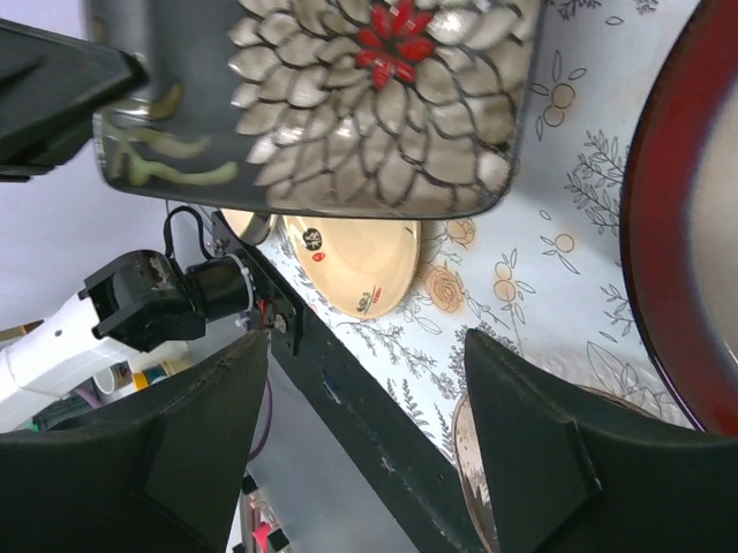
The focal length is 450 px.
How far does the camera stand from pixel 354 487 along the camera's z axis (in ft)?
1.45

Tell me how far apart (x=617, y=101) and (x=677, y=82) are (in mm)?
35

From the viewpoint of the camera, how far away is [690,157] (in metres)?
0.13

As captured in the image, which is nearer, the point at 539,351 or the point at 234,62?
the point at 234,62

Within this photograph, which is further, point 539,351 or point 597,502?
point 539,351

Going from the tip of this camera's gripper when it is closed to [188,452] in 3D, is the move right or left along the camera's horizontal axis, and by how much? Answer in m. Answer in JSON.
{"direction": "left", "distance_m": 0.033}

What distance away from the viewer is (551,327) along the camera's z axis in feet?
0.68

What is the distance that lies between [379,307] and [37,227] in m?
0.58

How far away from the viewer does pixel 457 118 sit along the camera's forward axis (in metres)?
0.14

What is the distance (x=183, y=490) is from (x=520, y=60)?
13.1 centimetres

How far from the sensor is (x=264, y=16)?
16.8 centimetres

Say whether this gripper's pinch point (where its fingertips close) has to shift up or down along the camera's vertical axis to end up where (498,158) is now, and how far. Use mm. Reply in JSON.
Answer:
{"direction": "up", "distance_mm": 54}

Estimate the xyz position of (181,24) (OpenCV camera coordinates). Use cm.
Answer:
(-7.7, -10.5, 18.3)

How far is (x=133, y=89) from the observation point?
0.20 meters

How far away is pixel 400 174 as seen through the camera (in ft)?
0.47

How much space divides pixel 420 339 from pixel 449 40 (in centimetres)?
18.8

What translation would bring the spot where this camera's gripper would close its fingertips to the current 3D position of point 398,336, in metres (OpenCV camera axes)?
(0.021, 0.018, 0.158)

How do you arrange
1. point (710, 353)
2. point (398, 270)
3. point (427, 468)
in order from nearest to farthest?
1. point (710, 353)
2. point (398, 270)
3. point (427, 468)

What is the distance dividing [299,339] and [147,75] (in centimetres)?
29.1

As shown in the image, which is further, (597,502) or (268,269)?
(268,269)

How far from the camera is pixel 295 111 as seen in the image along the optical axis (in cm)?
16.7

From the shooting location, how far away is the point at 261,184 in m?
0.17

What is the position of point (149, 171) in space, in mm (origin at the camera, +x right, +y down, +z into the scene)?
(-96, -48, 196)

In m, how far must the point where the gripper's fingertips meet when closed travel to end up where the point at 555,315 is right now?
0.10

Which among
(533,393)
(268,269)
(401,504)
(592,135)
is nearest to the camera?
(533,393)

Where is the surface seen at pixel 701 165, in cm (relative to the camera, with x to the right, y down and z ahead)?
(9.9, -3.5, 13.3)

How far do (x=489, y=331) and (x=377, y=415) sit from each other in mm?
157
